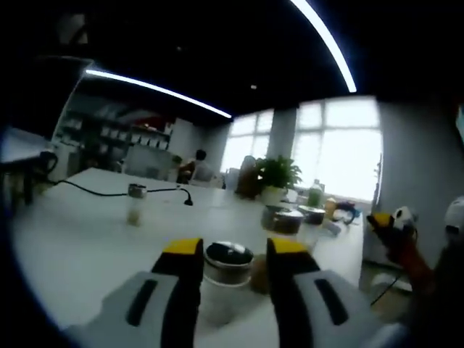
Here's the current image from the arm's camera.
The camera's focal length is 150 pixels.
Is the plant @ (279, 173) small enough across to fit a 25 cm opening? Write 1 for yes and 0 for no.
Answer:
0
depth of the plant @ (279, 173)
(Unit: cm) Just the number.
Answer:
103.6
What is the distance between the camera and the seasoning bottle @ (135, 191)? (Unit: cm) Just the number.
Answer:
25.8
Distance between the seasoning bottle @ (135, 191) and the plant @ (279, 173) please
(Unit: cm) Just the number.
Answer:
93.1
